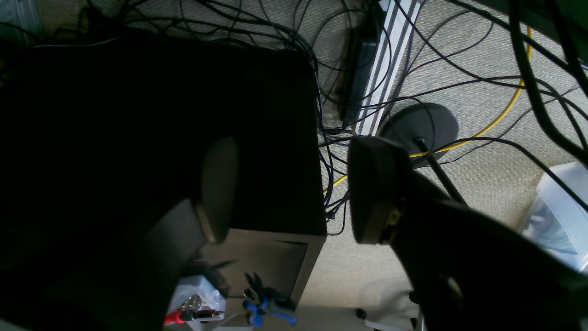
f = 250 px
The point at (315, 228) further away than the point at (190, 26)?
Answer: nope
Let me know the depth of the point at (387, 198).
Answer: I'd estimate 78 millimeters.
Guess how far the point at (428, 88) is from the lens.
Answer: That's 677 millimeters.
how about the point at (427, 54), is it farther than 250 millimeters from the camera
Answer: yep
